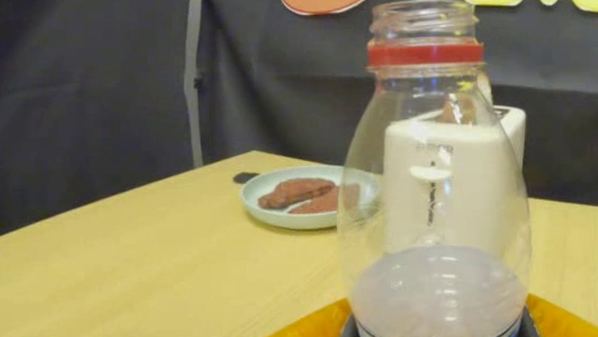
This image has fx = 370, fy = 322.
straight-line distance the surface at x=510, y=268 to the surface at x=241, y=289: 27.1 centimeters
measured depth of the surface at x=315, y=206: 47.9 centimeters
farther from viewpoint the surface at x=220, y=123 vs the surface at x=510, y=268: the surface at x=220, y=123
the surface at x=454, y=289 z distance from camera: 8.9 centimeters
